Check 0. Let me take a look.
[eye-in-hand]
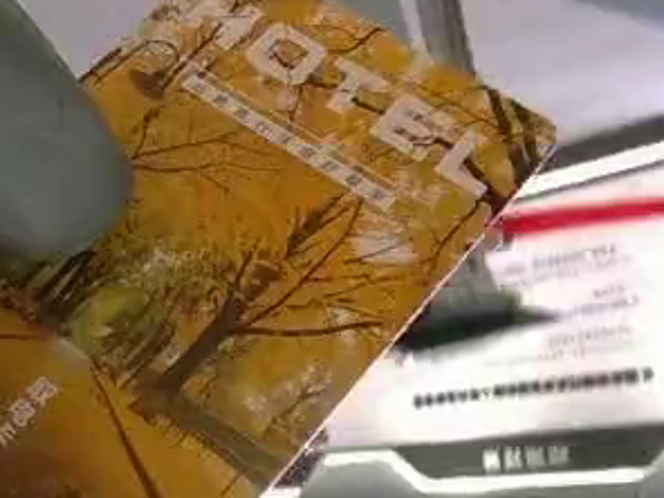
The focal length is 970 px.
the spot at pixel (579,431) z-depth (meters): 8.05
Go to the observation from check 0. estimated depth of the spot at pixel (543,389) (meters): 8.16
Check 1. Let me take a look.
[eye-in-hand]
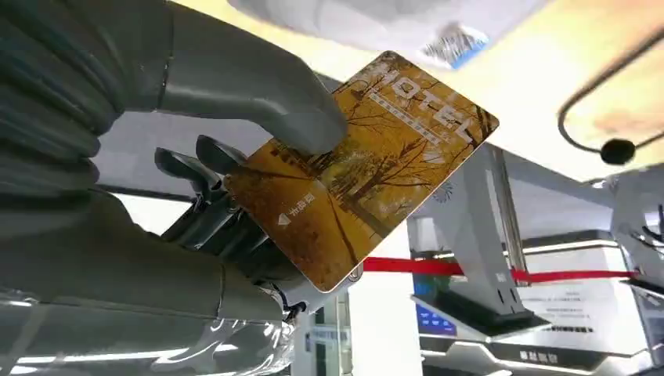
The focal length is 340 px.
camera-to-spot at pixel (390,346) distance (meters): 3.37
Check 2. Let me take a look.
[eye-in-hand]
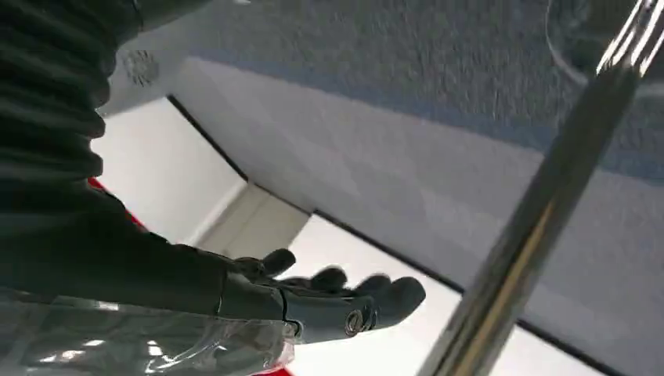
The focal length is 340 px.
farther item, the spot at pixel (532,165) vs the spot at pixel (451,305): spot at pixel (451,305)
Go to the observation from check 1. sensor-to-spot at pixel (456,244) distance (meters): 1.30
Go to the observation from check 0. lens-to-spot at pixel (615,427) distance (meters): 7.93
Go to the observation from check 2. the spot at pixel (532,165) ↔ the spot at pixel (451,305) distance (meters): 1.66
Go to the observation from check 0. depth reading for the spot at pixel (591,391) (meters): 8.01
